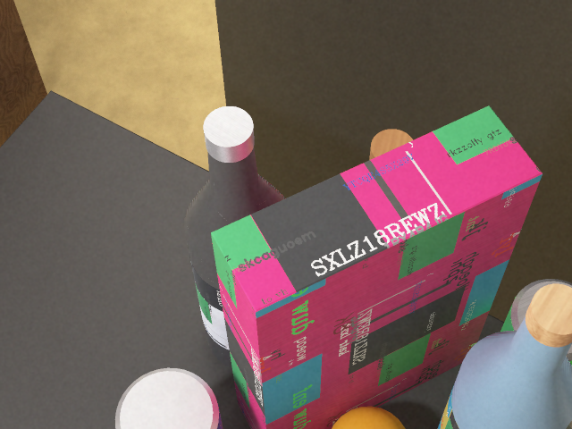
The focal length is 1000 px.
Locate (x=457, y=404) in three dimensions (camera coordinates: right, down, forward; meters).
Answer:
(0.111, 0.123, 0.645)

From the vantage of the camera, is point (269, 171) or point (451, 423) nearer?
point (451, 423)

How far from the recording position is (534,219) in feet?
4.093

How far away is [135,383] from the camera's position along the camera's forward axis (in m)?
0.717

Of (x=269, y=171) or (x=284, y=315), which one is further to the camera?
(x=269, y=171)

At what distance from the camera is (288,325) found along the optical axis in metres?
0.586

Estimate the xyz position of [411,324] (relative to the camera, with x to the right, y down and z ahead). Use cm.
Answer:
(8.8, 7.7, 69.4)

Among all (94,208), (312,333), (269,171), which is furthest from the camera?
(269,171)

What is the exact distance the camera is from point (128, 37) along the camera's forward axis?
6.472 feet

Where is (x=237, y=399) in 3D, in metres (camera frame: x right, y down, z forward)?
(-0.040, 0.151, 0.812)

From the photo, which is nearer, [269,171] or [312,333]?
[312,333]

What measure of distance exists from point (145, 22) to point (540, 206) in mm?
1042

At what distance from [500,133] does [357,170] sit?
92mm

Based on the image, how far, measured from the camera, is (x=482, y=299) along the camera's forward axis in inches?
28.63

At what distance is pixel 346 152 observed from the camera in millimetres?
1365

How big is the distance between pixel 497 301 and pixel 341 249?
943 millimetres

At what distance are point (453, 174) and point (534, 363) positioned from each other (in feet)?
0.390

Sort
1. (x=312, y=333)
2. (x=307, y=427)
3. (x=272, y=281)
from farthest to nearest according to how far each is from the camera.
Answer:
1. (x=307, y=427)
2. (x=312, y=333)
3. (x=272, y=281)

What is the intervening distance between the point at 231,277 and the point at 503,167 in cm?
17.5

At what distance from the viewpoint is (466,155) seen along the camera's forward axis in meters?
0.598

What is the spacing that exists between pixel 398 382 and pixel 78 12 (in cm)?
142.5

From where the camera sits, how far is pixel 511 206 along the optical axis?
60.8 centimetres

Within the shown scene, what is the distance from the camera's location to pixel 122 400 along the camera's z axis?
0.711 m
